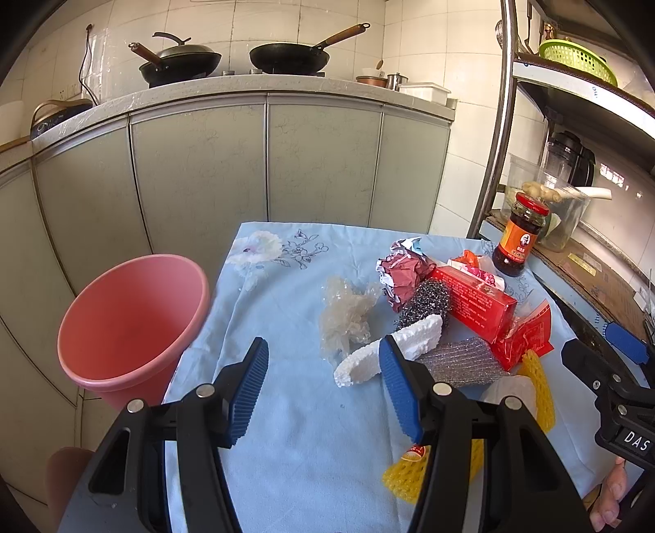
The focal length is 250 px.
[request] Work out whether the pink bin at pixel (131, 323) or the light blue cloth at pixel (286, 410) is the more distant one.
[reply] The pink bin
[request] Checking: how far is the red-lidded sauce jar at pixel (518, 233) from my camera right now? Roughly is fine.
[reply] Approx. 31 cm
[request] Depth to the red box at pixel (475, 301), please. Roughly is fine.
[reply] Approx. 21 cm
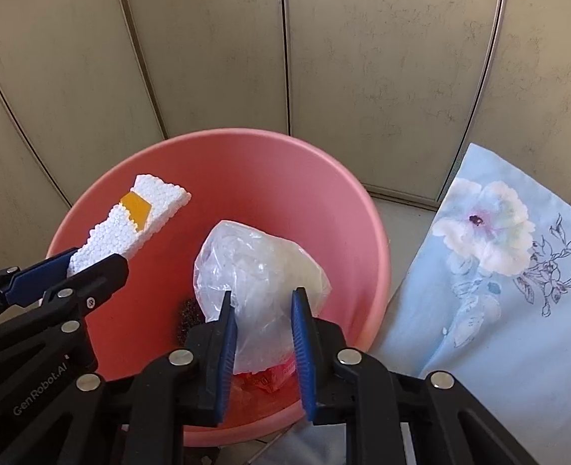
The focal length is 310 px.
[request] Work out whether the point at (19, 111) or the point at (446, 284) is the more distant one.
[reply] The point at (19, 111)
[request] Checking: how far is the point at (164, 431) from my camera right now? Roughly is fine.
[reply] Approx. 5 cm
[request] Depth to the point at (315, 37), please. Roughly is fine.
[reply] Approx. 50 cm
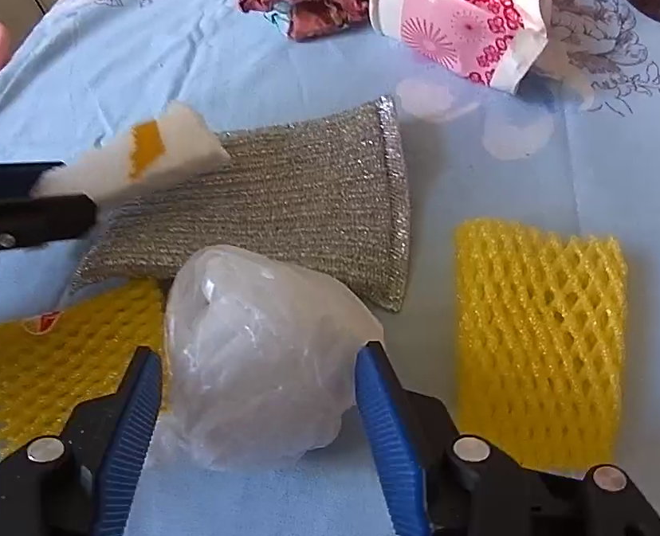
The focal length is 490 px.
[request] Work out whether the point at (548, 456) or the sleeve at pixel (161, 155) is the more distant one.
[reply] The sleeve at pixel (161, 155)
[request] Checking: how far is the point at (450, 435) from my camera right now? Roughly is fine.
[reply] Approx. 9 cm
[request] Depth to the point at (362, 29), please. Roughly is fine.
[reply] Approx. 24 cm
